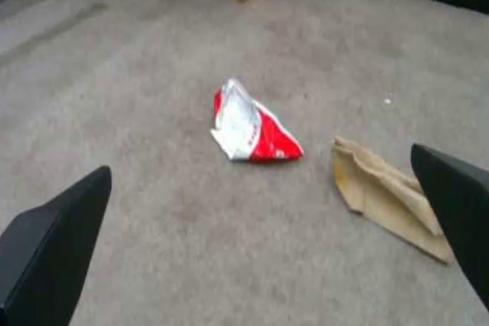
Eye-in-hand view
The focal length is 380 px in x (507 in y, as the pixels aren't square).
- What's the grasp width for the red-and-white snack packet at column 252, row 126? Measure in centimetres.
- 9.8 cm
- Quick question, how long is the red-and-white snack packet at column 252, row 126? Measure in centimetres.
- 14.1 cm
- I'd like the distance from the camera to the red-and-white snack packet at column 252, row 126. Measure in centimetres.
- 58.2 cm
